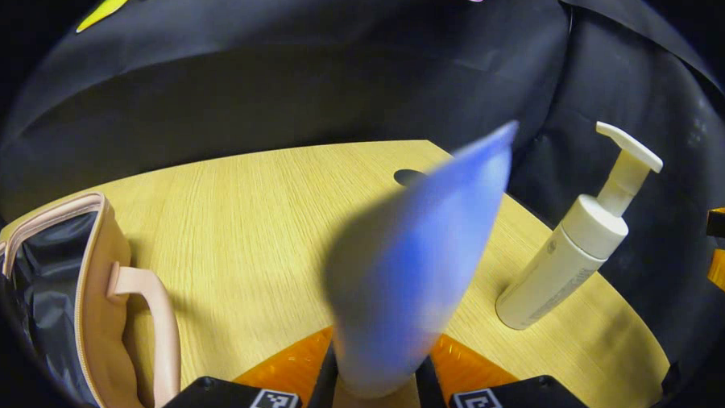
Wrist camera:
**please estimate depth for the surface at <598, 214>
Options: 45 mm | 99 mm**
99 mm

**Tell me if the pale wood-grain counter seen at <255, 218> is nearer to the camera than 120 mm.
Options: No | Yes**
No

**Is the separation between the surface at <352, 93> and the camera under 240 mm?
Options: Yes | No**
No

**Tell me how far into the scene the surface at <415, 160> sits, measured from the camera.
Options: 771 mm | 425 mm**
425 mm

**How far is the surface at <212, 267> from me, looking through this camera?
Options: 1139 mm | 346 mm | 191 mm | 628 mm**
191 mm

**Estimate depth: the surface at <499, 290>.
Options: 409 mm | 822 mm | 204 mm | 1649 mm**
204 mm

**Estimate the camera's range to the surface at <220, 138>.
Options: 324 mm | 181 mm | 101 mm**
324 mm

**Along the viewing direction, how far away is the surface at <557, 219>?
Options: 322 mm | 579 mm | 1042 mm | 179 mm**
579 mm

